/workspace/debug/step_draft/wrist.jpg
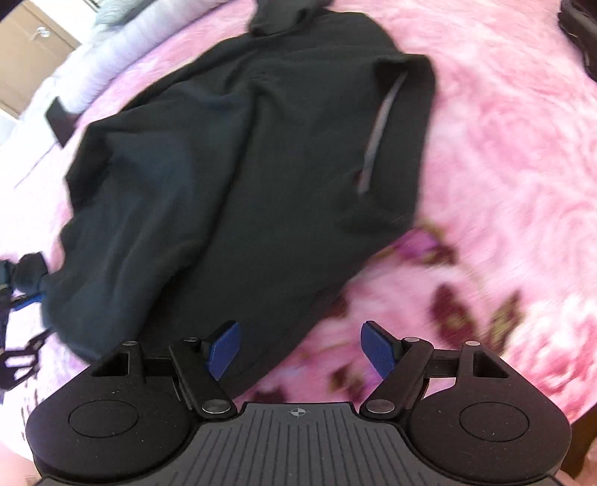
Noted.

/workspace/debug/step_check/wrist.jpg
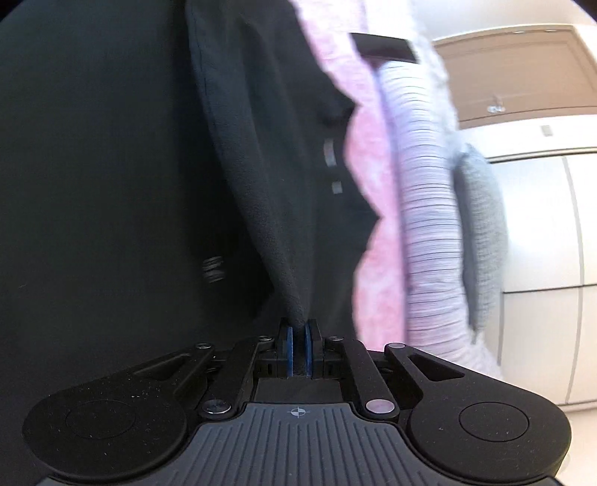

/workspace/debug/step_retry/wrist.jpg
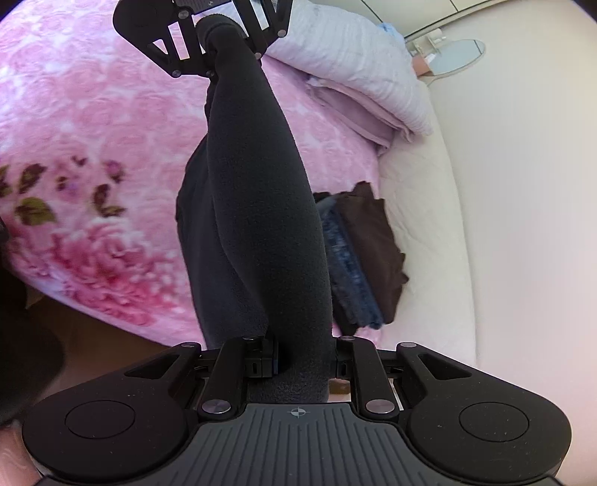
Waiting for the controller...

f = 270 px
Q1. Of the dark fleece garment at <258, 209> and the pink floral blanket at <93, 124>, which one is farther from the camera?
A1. The pink floral blanket.

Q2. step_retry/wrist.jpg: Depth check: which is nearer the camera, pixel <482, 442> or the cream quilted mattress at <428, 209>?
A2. Pixel <482, 442>.

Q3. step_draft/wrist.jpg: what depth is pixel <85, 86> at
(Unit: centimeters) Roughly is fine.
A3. About 52 centimetres.

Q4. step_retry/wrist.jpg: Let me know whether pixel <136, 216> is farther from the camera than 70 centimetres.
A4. No.

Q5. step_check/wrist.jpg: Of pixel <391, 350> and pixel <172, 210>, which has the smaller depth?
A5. Pixel <391, 350>.

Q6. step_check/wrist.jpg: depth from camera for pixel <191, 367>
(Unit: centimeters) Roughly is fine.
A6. About 7 centimetres.

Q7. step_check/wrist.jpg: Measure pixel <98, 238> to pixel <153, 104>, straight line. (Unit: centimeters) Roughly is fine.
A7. About 7 centimetres.

